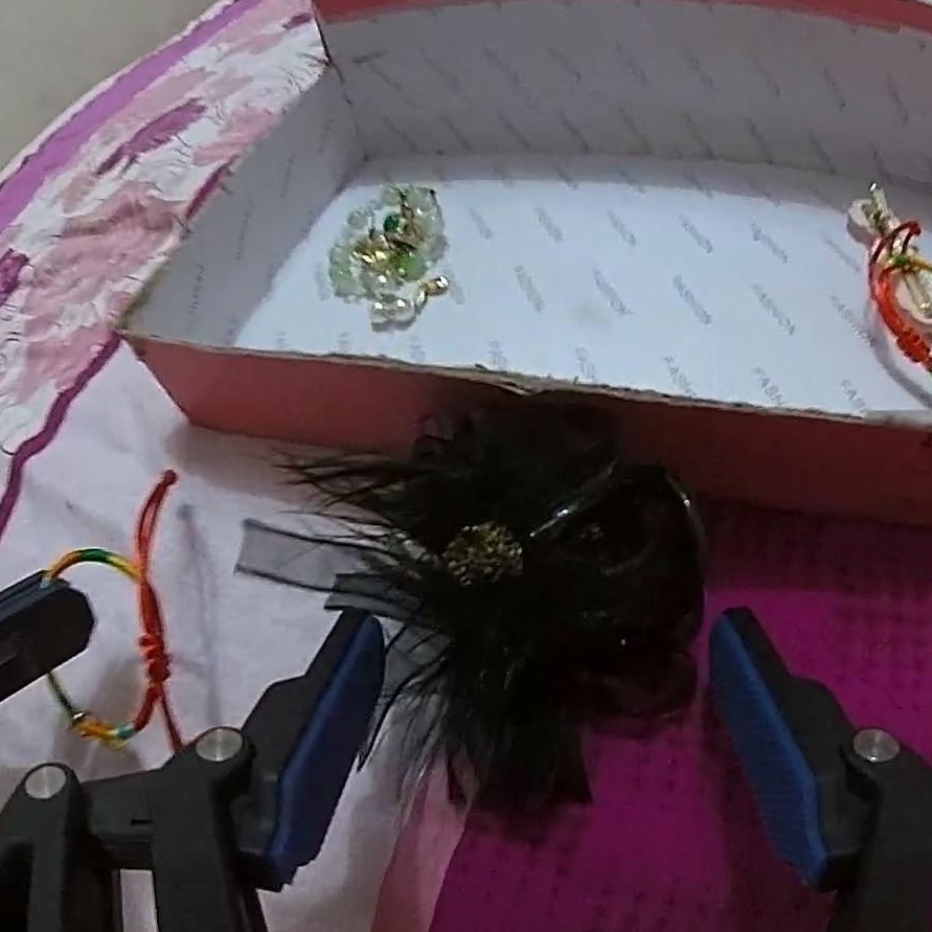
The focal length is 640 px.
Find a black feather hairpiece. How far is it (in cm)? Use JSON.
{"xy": [531, 563], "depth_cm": 11.5}
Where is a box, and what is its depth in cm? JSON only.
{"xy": [648, 148], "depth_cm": 24.4}
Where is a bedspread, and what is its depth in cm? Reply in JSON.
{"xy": [20, 435], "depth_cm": 20.9}
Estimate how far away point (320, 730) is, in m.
0.08
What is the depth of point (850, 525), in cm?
14.6
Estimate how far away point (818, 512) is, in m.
0.15
